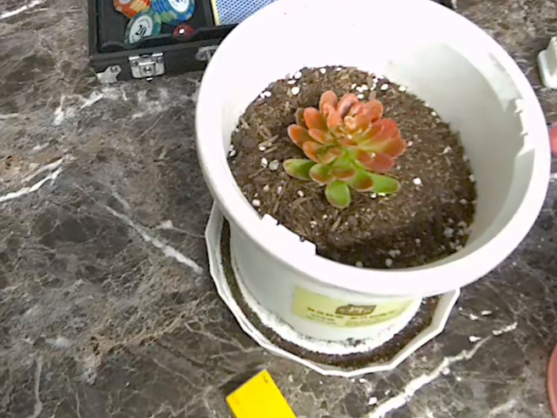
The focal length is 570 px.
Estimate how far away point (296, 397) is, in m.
0.342
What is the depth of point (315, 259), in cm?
23.6
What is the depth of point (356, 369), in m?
0.339
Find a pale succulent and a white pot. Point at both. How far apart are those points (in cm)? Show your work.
Pale succulent: at (351, 144), depth ≈ 29.7 cm
White pot: at (396, 35), depth ≈ 32.3 cm
Difference across the image ≈ 6.6 cm
Depth difference = 32.3 - 29.7 = 2.6 cm
Straight-line distance = √(difference across the image² + depth difference²) = √(6.6² + 2.6²) = 7.1 cm
